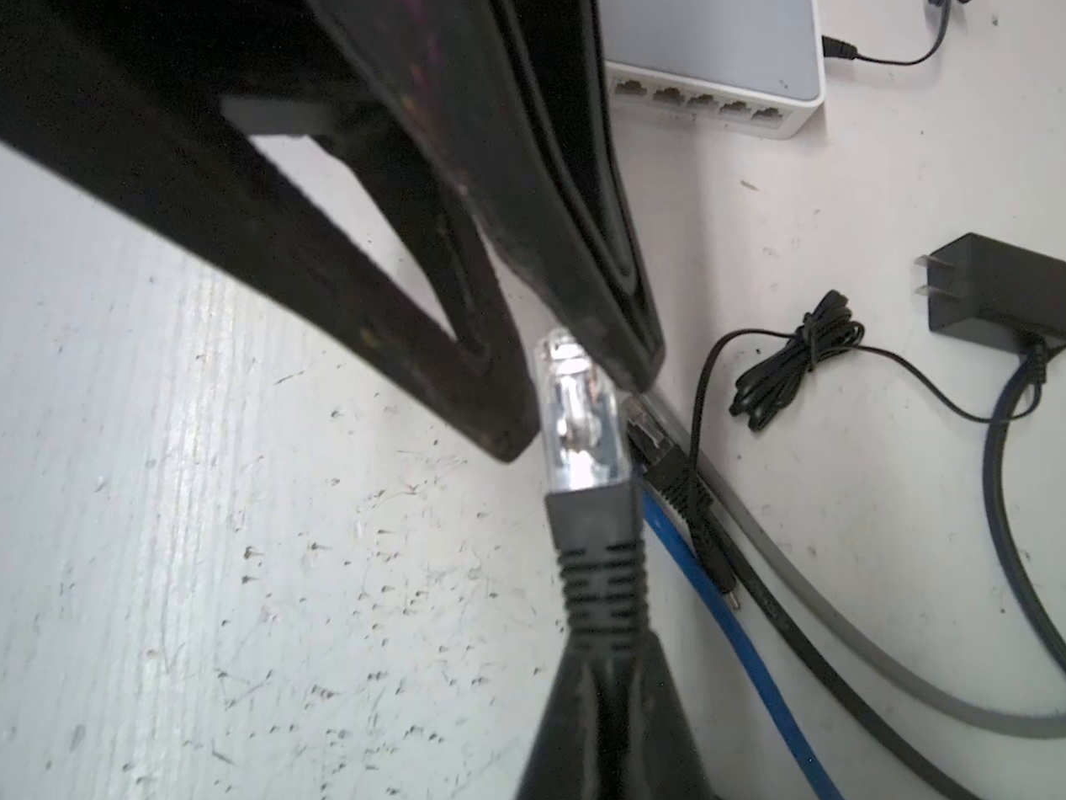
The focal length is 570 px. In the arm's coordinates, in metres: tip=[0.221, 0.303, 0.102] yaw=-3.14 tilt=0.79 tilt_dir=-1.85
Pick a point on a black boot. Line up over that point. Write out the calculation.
Black boot: at (601, 572)
Going straight down, the gripper lands at: (528, 587)
Offset right in the picture ~ -0.006 m (as if seen from straight overhead; perspective puts the point's pixel right of the landing spot)
Offset up in the picture ~ 0.015 m
Picture right, in the arm's axes = (cos(yaw), sin(yaw)) = (cos(-3.14), sin(-3.14)) = (-1.000, -0.002)
Picture up, in the arm's axes = (-sin(yaw), cos(yaw)) = (0.002, -1.000)
Move = offset right * picture right + offset up * picture up = -0.006 * (-1.000, -0.002) + 0.015 * (0.002, -1.000) = (0.006, -0.015) m
Target = tip + move = (0.221, 0.303) + (0.006, -0.015) = (0.227, 0.288) m
Length of the move = sqrt(0.006**2 + (-0.015)**2) = 0.016 m
Lined up before moving (within 0.02 m)? 0.016 < 0.02, so yes
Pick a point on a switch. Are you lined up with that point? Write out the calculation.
Switch: at (710, 3)
Going straight down, the gripper lands at: (528, 587)
Offset right in the picture ~ 0.062 m
Offset up in the picture ~ 0.208 m
Picture right, in the arm's axes = (cos(yaw), sin(yaw)) = (cos(-3.14), sin(-3.14)) = (-1.000, -0.002)
Picture up, in the arm's axes = (-sin(yaw), cos(yaw)) = (0.002, -1.000)
Move = offset right * picture right + offset up * picture up = 0.062 * (-1.000, -0.002) + 0.208 * (0.002, -1.000) = (-0.062, -0.208) m
Target = tip + move = (0.221, 0.303) + (-0.062, -0.208) = (0.159, 0.095) m
Length of the move = sqrt((-0.062)**2 + (-0.208)**2) = 0.217 m
Lined up (within 0.02 m)? 0.217 >= 0.02, so no
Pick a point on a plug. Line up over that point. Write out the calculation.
Plug: at (584, 433)
Going straight down, the gripper lands at: (528, 587)
Offset right in the picture ~ -0.009 m (as if seen from straight overhead; perspective puts the point's pixel right of the landing spot)
Offset up in the picture ~ 0.033 m
Picture right, in the arm's axes = (cos(yaw), sin(yaw)) = (cos(-3.14), sin(-3.14)) = (-1.000, -0.002)
Picture up, in the arm's axes = (-sin(yaw), cos(yaw)) = (0.002, -1.000)
Move = offset right * picture right + offset up * picture up = -0.009 * (-1.000, -0.002) + 0.033 * (0.002, -1.000) = (0.009, -0.033) m
Target = tip + move = (0.221, 0.303) + (0.009, -0.033) = (0.230, 0.270) m
Length of the move = sqrt(0.009**2 + (-0.033)**2) = 0.034 m
Lined up before moving (within 0.02 m)? 0.034 >= 0.02, so no
